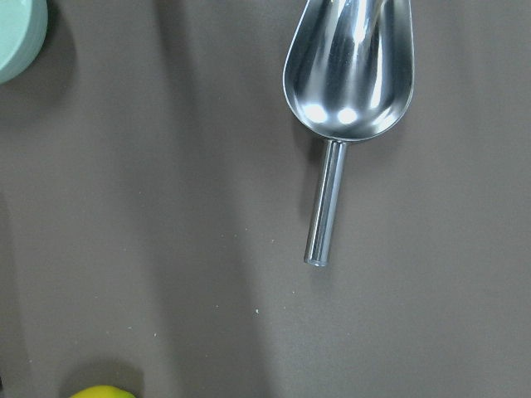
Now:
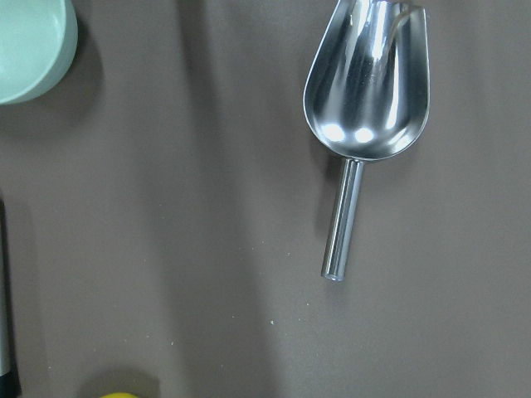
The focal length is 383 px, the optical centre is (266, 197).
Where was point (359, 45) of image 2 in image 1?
[341, 24]
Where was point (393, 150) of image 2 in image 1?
[378, 130]
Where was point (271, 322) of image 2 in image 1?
[256, 311]
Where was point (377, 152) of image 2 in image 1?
[361, 132]
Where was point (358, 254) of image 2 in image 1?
[344, 240]
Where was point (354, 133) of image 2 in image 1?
[337, 114]
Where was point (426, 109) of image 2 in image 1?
[411, 87]
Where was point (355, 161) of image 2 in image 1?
[338, 142]
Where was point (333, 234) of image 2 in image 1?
[315, 217]
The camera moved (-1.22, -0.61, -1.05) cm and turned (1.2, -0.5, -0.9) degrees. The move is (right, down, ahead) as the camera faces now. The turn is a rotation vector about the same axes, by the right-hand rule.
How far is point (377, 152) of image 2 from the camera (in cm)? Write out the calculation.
In image 1: (361, 132)
Lens distortion: small
With the camera's turn undone = (361, 132) rotated by (-1.2, 0.5, 0.9) degrees = (365, 142)
Disparity in x = 365 − 377 = -12 px
Pixels from centre = 365 − 266 = 99 px
Depth = (focal length × move right − pixels from centre × move ahead) / disparity = (383 × (-1.22) − 99 × (-1.05)) / (-12) = (-467.26 − (-103.95)) / (-12) = -363.31 / (-12) = 30.3 cm
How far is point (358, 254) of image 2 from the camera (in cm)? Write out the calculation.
In image 1: (344, 240)
Lens distortion: small
With the camera's turn undone = (344, 240) rotated by (-1.2, 0.5, 0.9) degrees = (347, 249)
Disparity in x = 347 − 358 = -11 px
Pixels from centre = 347 − 266 = 81 px
Depth = (focal length × move right − pixels from centre × move ahead) / disparity = (383 × (-1.22) − 81 × (-1.05)) / (-11) = (-467.26 − (-85.05)) / (-11) = -382.21 / (-11) = 34.7 cm
